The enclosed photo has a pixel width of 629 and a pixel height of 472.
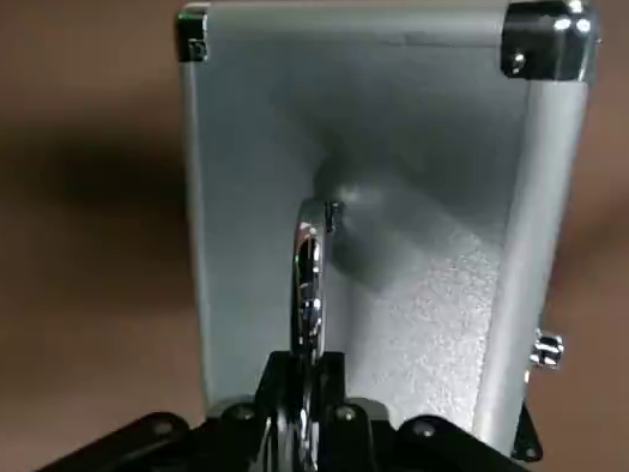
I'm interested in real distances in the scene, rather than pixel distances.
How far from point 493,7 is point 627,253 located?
0.389 m

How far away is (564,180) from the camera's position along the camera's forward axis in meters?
0.145

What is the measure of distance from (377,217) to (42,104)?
287 millimetres

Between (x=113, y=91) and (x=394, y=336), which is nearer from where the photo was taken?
(x=394, y=336)

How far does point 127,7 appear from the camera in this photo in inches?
12.63

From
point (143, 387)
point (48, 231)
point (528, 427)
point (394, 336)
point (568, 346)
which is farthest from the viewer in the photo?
point (568, 346)

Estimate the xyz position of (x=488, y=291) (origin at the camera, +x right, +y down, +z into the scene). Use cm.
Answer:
(6.2, 2.0, 16.3)

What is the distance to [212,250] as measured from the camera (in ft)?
0.643

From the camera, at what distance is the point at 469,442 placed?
9.8cm

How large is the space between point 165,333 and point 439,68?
34.7cm

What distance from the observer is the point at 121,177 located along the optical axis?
36.3 centimetres

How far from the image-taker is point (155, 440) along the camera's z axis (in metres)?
0.101

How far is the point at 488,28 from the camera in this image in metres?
0.138

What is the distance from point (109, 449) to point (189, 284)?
12.17 inches

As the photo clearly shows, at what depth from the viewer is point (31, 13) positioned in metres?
0.317

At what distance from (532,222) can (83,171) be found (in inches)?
12.87

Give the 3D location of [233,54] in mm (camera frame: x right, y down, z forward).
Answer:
(-29, -65, 165)

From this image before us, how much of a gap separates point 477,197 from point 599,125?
302mm

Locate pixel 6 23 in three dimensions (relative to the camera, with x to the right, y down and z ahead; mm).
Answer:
(-208, -144, 318)

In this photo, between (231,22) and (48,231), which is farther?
(48,231)

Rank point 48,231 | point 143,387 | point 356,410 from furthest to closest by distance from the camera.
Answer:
point 143,387
point 48,231
point 356,410

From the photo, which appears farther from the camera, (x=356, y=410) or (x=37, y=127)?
(x=37, y=127)

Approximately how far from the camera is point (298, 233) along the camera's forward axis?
0.498 feet
